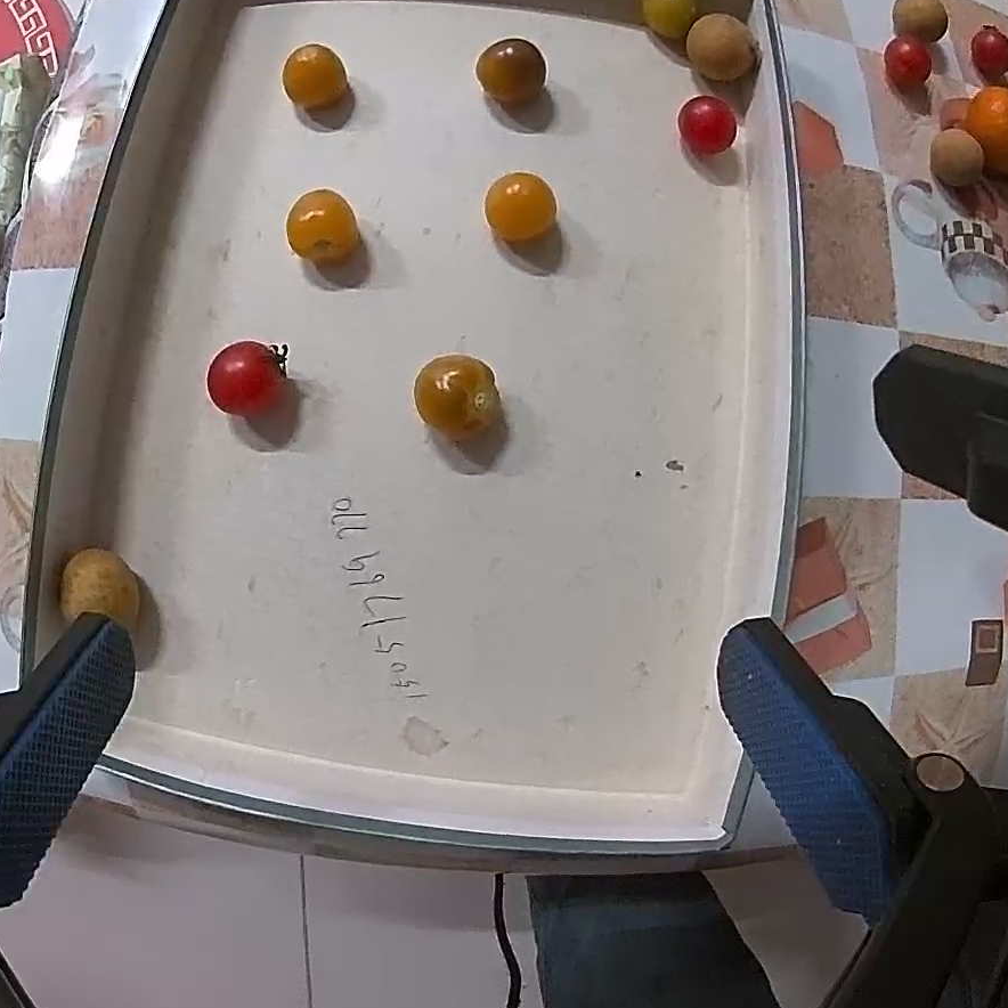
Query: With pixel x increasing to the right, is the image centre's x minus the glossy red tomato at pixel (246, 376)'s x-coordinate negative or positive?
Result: positive
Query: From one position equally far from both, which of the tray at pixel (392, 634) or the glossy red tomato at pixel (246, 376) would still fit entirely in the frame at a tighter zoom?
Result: the glossy red tomato
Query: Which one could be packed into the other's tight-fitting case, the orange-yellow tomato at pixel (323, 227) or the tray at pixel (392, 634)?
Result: the orange-yellow tomato
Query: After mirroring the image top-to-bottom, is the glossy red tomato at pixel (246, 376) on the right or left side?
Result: left
